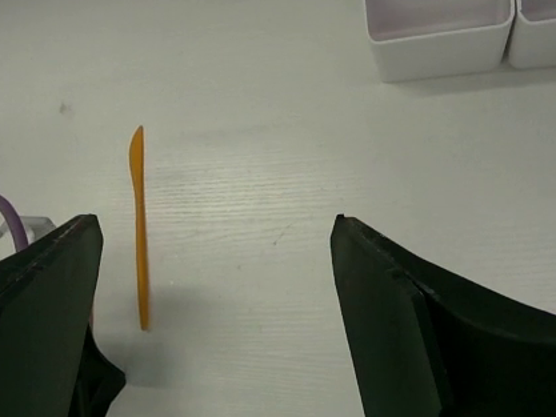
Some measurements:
the on-screen vertical direction for getting the white compartment tray located at (444,56) to the orange knife located at (139,223) is down
If the robot picked up the white compartment tray located at (444,56), it would carry it to the orange knife located at (139,223) by moving it to the left in the frame.
